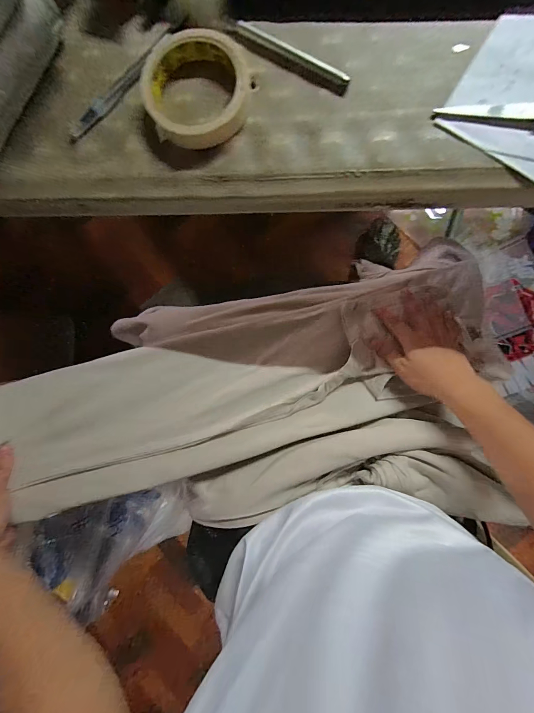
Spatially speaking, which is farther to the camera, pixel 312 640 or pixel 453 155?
pixel 453 155

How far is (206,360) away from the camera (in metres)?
0.438

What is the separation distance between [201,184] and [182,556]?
1.354m

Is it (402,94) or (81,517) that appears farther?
(81,517)

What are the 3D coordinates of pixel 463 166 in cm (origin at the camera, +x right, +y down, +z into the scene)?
(17.1, -16.6, 27.6)

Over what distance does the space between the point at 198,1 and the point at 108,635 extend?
157.2 centimetres

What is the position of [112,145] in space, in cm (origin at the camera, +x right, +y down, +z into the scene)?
(-14.5, -19.9, 29.7)

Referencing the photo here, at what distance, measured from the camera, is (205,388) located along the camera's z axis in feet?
1.422

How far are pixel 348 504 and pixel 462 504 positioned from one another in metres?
0.159

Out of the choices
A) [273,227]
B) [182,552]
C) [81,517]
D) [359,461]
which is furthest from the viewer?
[182,552]

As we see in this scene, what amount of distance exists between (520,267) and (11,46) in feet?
4.038

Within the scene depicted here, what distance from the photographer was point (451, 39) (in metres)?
0.276

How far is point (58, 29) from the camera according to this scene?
0.288 meters

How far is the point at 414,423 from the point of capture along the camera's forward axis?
427 millimetres

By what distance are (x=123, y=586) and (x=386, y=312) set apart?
131.2 cm

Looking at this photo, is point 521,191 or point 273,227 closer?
point 521,191

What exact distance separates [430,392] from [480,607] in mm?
228

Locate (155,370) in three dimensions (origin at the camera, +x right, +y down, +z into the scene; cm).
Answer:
(-15.0, 1.8, 42.4)

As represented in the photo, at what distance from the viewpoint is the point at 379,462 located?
0.400 m

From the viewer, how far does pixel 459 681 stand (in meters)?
0.178

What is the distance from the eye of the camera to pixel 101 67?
30.8 centimetres

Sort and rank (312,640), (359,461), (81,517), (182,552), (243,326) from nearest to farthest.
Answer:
(312,640), (359,461), (243,326), (81,517), (182,552)

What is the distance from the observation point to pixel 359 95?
28.0 centimetres
